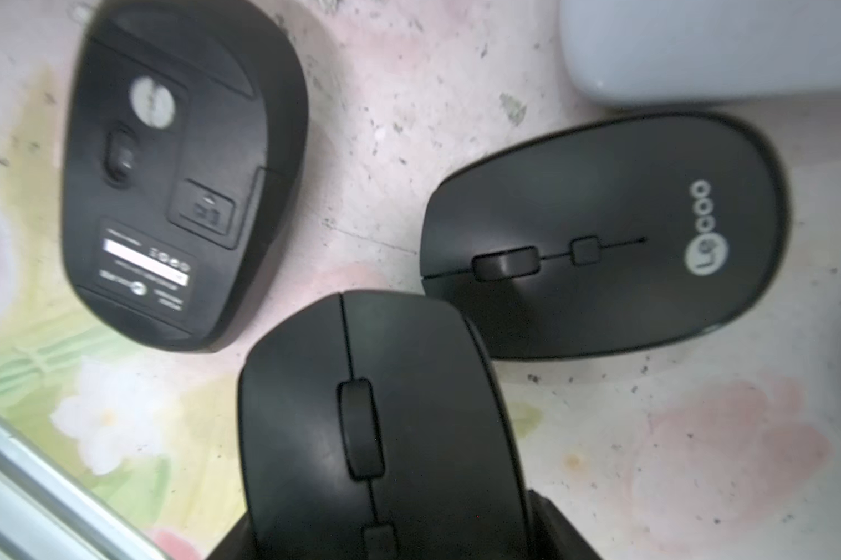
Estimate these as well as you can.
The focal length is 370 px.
1. whats closer to the camera the floral mat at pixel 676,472 or the upright black mouse at pixel 375,432
Answer in a sentence.
In this photo, of the floral mat and the upright black mouse at pixel 375,432, the one closer to the camera is the upright black mouse.
2. how wide would u say the logo-marked black mouse at pixel 607,236 is
I need it in centimetres. Answer in a sentence.
The true width of the logo-marked black mouse at pixel 607,236 is 6 cm.
3. What's the camera's distance to the logo-marked black mouse at pixel 607,236 (centimetres)? Answer in a sentence.
From the look of it, the logo-marked black mouse at pixel 607,236 is 9 cm from the camera.
4. Tell me the distance from the viewpoint to the overturned black mouse at pixel 180,173. I need it in centimetres. Answer in a sentence.
The overturned black mouse at pixel 180,173 sits 10 cm from the camera.
5. What's the 3D distance the floral mat to the overturned black mouse at pixel 180,173 (centimetres)? Answer in a sentence.
The direct distance between the floral mat and the overturned black mouse at pixel 180,173 works out to 18 cm.
